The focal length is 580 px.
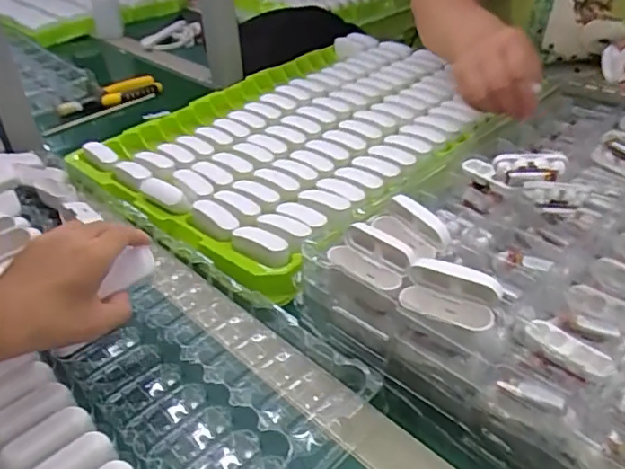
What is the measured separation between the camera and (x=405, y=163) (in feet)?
2.159

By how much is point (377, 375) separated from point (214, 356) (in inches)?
5.37

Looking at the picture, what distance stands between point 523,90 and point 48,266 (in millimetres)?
451

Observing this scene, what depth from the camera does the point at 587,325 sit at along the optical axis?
16.29 inches

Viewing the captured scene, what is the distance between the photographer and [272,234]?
544mm

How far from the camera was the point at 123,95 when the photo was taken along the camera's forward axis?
3.071 ft

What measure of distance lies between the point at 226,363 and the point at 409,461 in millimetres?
161

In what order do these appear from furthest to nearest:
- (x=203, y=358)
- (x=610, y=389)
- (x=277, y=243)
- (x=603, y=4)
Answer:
1. (x=603, y=4)
2. (x=277, y=243)
3. (x=203, y=358)
4. (x=610, y=389)

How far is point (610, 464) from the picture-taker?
1.111 feet

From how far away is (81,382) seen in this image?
1.452 feet

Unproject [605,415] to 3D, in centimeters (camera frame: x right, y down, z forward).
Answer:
(17.6, 10.8, 34.5)

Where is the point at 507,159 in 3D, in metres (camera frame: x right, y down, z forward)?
(0.175, -0.067, 0.516)

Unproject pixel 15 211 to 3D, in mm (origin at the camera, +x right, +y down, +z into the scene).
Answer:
(-313, -24, 607)

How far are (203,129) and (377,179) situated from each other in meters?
0.257

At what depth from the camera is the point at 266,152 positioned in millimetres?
709

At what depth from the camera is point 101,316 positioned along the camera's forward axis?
40.6 centimetres

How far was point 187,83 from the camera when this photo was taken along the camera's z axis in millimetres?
1011

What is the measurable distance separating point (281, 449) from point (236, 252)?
214mm

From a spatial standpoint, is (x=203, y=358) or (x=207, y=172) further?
(x=207, y=172)

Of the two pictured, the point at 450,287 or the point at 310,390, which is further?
the point at 310,390

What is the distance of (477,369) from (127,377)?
26.6cm

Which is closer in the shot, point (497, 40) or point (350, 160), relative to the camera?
point (497, 40)

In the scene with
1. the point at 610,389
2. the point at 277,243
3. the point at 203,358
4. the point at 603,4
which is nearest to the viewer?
the point at 610,389
